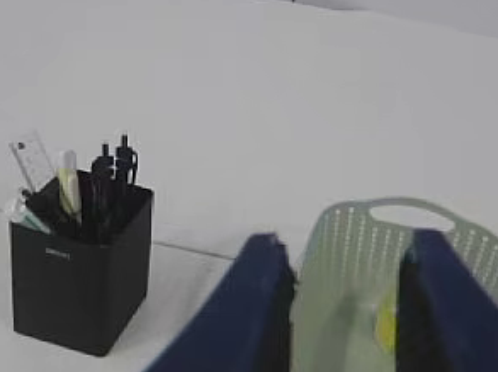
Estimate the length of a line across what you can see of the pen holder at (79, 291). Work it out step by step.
Physical size ≈ 9.7 cm
Edges: (12, 270), (148, 270)
Size in pixels = 148 − 12 = 136 px
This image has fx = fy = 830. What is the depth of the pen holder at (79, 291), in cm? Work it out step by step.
Distance from the camera = focal length × physical size ÷ size in pixels = 830 × 9.7 ÷ 136 = 59.2 cm
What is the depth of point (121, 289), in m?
0.606
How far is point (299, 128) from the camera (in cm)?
91.8
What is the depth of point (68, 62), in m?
0.979
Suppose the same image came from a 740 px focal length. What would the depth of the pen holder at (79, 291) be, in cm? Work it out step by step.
Distance from the camera = focal length × physical size ÷ size in pixels = 740 × 9.7 ÷ 136 = 52.8 cm
